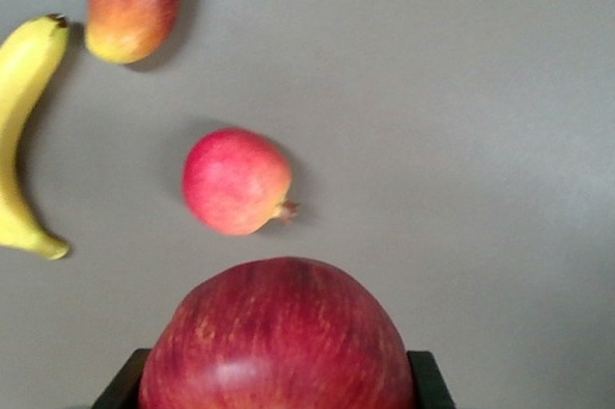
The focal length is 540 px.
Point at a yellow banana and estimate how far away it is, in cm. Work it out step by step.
Pixel: (6, 94)
Opposite edges: (8, 245), (10, 34)
Span in pixels = √((10 - 8)² + (245 - 34)²) = 211 px
True span ≈ 16.2 cm
Distance from the camera = focal length · true span / span in pixels = 540 · 16.2 / 211 = 41.5 cm
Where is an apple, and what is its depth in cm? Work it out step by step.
Pixel: (276, 397)
Opposite edges: (140, 385), (412, 385)
Span in pixels = 412 - 140 = 272 px
True span ≈ 6.5 cm
Distance from the camera = focal length · true span / span in pixels = 540 · 6.5 / 272 = 12.9 cm
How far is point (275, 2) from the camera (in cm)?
41.5
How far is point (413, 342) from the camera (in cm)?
45.8
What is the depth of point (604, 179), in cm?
43.2
